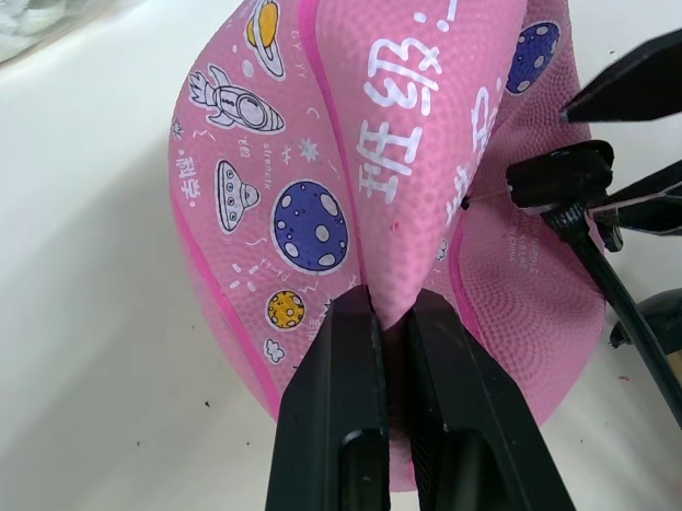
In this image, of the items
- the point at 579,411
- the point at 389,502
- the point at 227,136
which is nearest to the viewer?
the point at 389,502

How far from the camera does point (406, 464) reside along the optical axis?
0.080m

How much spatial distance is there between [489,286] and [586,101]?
72 millimetres

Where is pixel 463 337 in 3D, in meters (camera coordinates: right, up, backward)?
(0.020, -0.014, -0.072)

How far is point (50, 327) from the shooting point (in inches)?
9.00

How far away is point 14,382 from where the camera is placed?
219 mm

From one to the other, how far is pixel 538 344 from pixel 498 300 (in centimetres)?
2.0

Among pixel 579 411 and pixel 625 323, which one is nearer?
pixel 625 323

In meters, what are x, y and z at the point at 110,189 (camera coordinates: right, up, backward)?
(-0.141, 0.040, -0.260)

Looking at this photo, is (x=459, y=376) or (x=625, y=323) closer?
(x=459, y=376)

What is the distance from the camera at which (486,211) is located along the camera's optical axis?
0.580ft

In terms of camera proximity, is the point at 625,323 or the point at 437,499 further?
the point at 625,323

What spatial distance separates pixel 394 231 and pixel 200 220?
0.291 ft

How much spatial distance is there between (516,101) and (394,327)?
13.2cm

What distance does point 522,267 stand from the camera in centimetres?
16.1

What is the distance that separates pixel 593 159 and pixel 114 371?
0.759 feet

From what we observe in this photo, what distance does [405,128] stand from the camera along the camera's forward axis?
2.68 inches

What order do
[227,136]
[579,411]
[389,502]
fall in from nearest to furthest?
1. [389,502]
2. [227,136]
3. [579,411]

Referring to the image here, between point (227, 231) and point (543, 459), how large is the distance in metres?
0.108

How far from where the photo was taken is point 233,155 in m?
0.131

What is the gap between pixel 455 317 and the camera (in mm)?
76

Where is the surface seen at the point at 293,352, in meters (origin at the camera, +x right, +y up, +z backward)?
(-0.014, -0.030, -0.132)

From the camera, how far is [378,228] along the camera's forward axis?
72 mm
